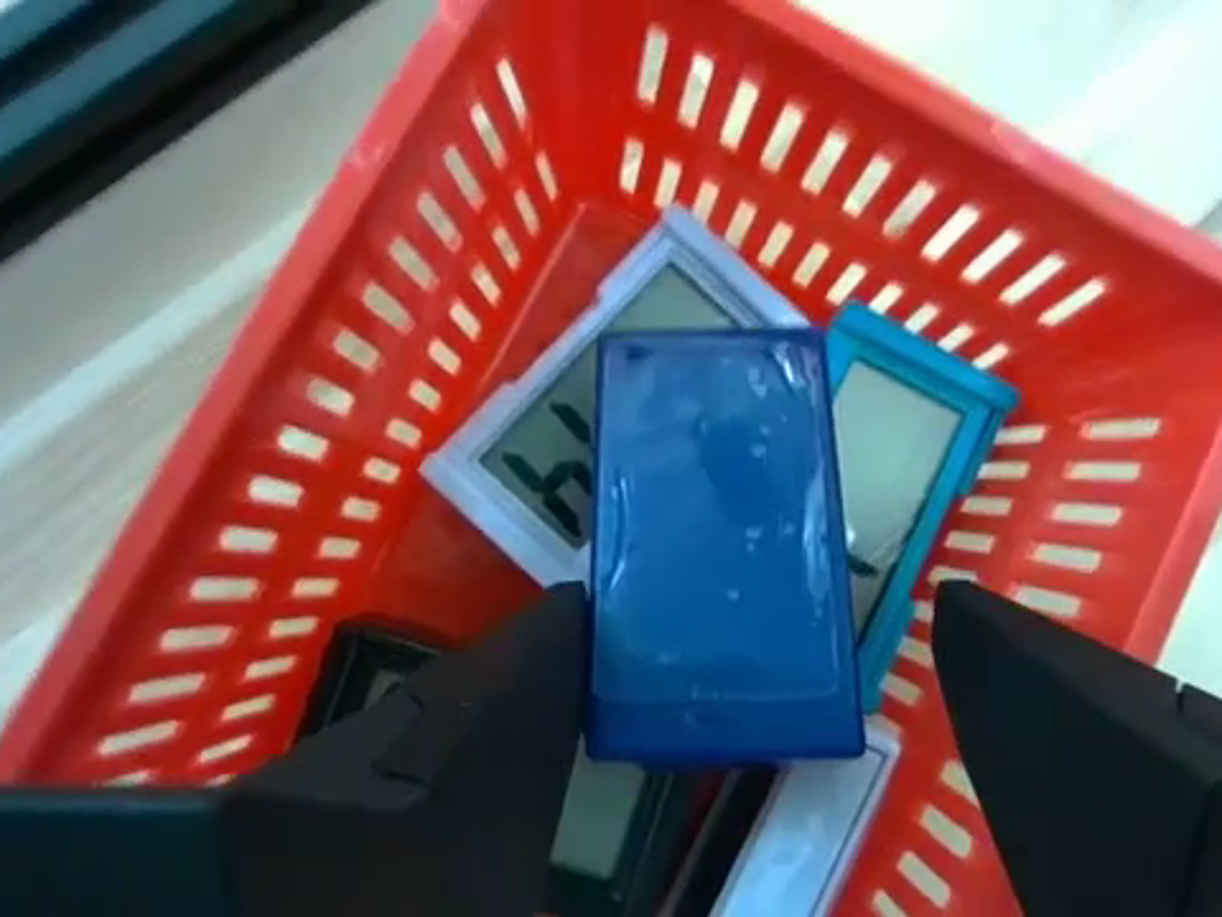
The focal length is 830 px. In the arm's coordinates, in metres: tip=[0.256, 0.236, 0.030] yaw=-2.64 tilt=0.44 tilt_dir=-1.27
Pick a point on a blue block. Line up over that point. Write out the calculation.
Blue block: at (719, 548)
Going straight down, the gripper lands at: (768, 610)
Error right in the image ≈ -0.007 m
Error up in the image ≈ 0.007 m
Image right, in the arm's axes = (cos(yaw), sin(yaw)) = (cos(-2.64), sin(-2.64)) = (-0.877, -0.481)
Image up, in the arm's axes = (-sin(yaw), cos(yaw)) = (0.481, -0.877)
Move = error right * image right + error up * image up = -0.007 * (-0.877, -0.481) + 0.007 * (0.481, -0.877) = (0.010, -0.003) m
Target = tip + move = (0.256, 0.236) + (0.010, -0.003) = (0.266, 0.233) m
Distance to move = sqrt(0.010^2 + (-0.003)^2) = 0.010 m
Already lined up (within 0.02 m)? 0.010 < 0.02, so yes
